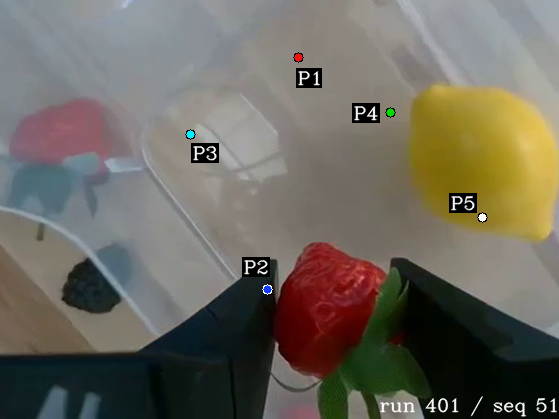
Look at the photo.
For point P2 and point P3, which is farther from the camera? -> Point P3
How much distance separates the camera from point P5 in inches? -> 4.6 inches
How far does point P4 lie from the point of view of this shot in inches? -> 5.8 inches
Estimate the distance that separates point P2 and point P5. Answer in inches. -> 3.0 inches
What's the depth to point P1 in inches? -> 5.9 inches
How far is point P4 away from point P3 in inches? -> 3.2 inches
